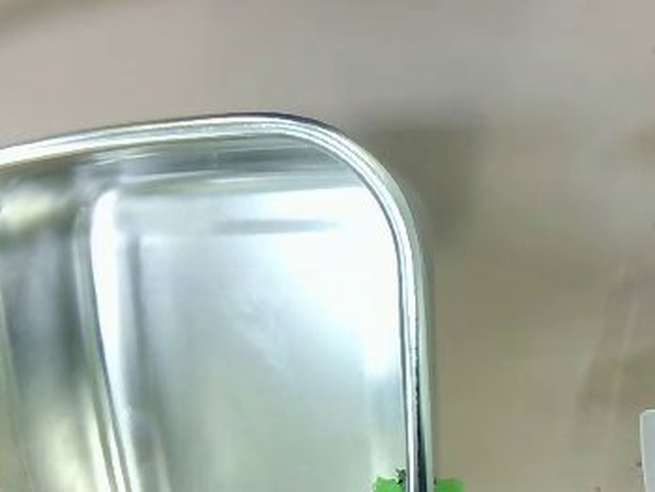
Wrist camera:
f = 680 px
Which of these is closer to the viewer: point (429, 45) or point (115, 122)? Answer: Point (429, 45).
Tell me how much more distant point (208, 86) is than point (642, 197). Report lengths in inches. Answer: 2.3 inches.
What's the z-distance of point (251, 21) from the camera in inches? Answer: 13.9 inches.
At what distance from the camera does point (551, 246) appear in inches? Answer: 12.5 inches.
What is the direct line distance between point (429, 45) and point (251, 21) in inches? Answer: 3.8 inches.
